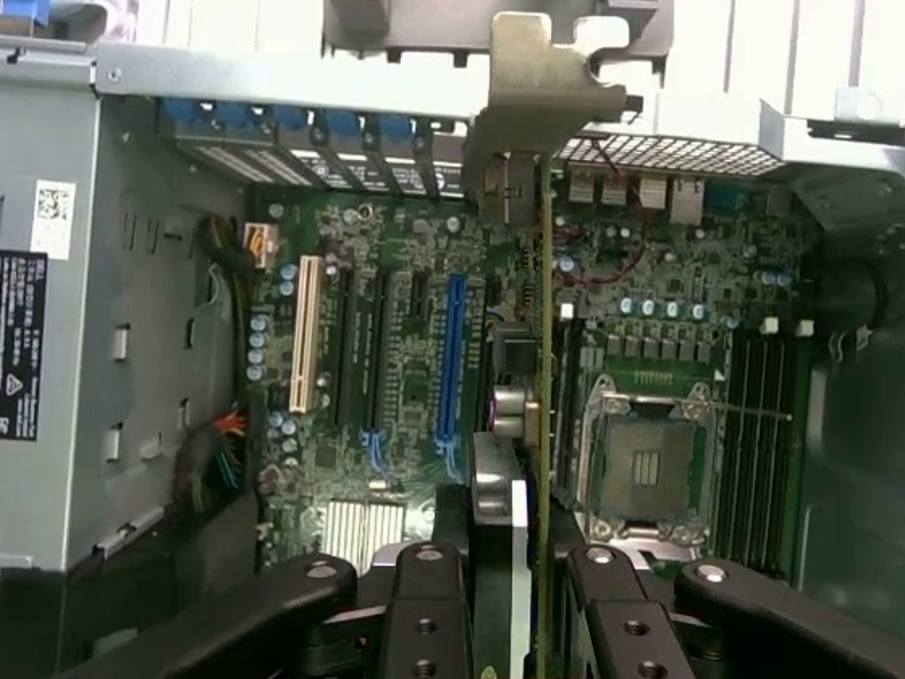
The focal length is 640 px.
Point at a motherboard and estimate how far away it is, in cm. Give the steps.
Position in the image: (396, 341)
Edge pixels: (245, 371), (788, 367)
Apparent size = √((788 − 245)² + (371 − 367)²) = 543 px
Physical size ≈ 30.7 cm
Depth = focal length × physical size ÷ apparent size = 640 × 30.7 ÷ 543 = 36.2 cm
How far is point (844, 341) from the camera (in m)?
0.34
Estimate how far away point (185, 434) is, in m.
0.30
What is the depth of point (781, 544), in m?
0.36
